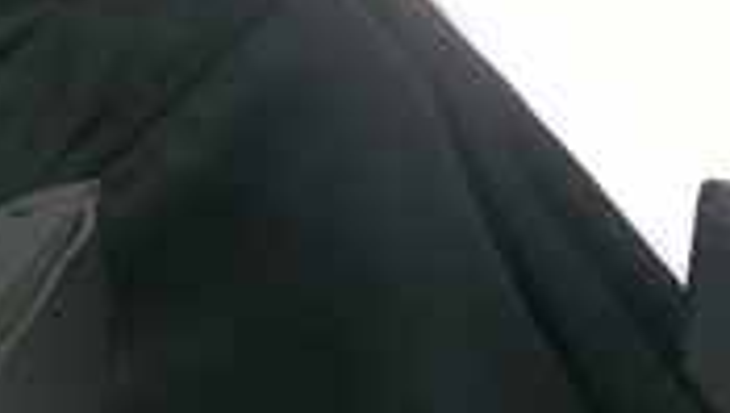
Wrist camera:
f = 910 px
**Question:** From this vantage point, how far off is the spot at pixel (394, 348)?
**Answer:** 0.133 m

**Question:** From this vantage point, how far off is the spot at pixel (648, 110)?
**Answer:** 0.176 m

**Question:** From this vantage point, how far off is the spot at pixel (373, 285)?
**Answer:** 0.144 m

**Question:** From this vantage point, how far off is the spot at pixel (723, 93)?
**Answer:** 0.177 m

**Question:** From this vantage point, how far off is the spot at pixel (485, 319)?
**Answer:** 0.132 m

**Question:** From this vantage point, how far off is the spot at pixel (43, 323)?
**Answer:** 0.079 m

